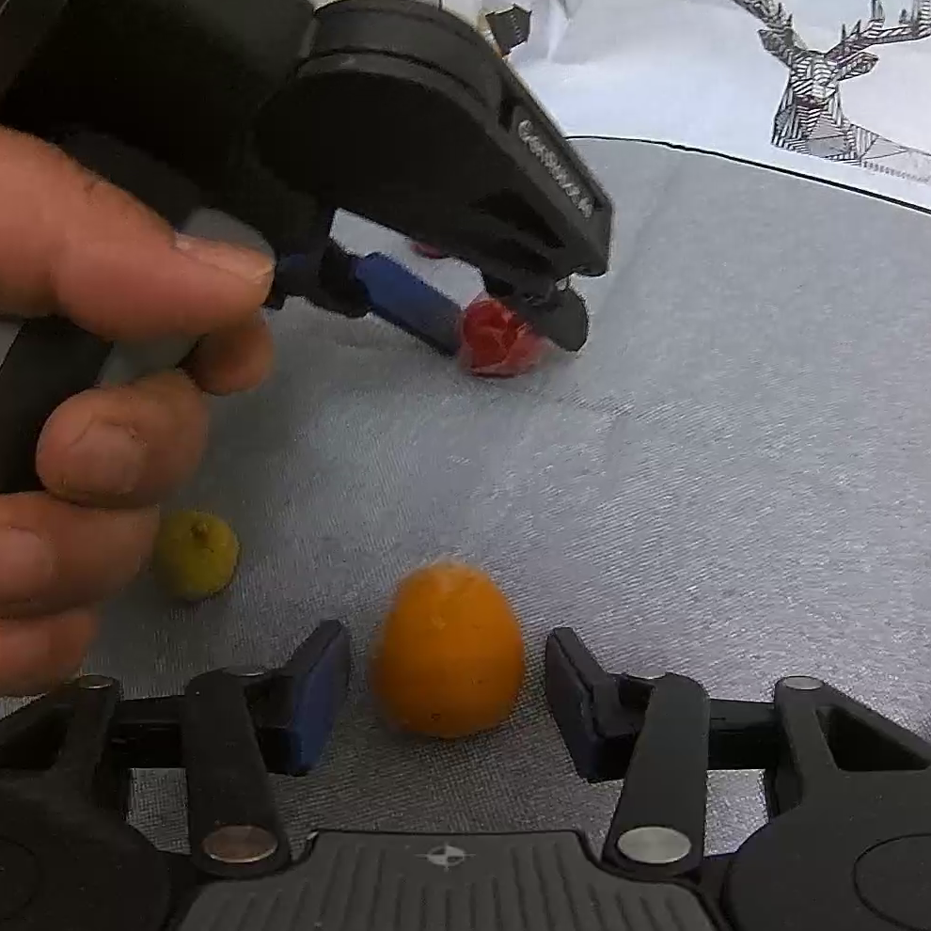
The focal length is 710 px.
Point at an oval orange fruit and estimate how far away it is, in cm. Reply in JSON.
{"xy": [447, 658], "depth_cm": 13.1}
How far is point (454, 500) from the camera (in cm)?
21.6
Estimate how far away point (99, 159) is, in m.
0.09
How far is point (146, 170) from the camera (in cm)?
9.9
